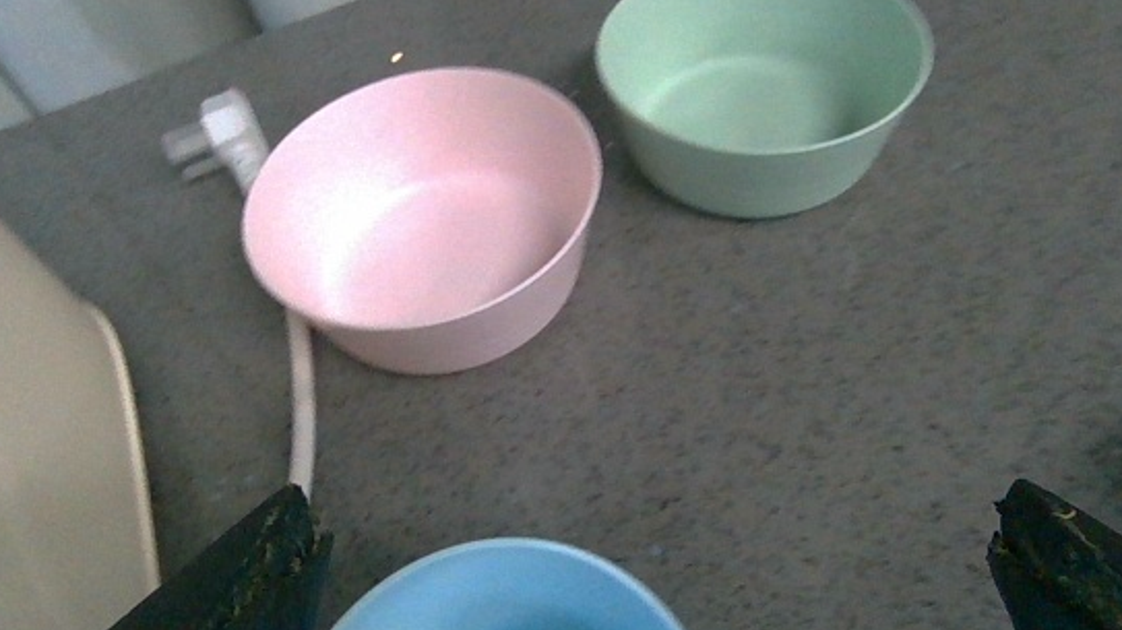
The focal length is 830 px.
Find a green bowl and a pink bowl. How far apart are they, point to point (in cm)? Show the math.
Green bowl: at (761, 73), depth ≈ 34.7 cm
Pink bowl: at (416, 217), depth ≈ 31.7 cm
Difference across the image ≈ 15.4 cm
Depth difference = 34.7 - 31.7 = 3.0 cm
Straight-line distance = sqrt(difference across the image^2 + depth difference^2) = sqrt(15.4^2 + 3.0^2) = 15.7 cm
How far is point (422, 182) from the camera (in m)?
0.324
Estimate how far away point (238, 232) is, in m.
0.331
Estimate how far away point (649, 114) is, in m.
0.339
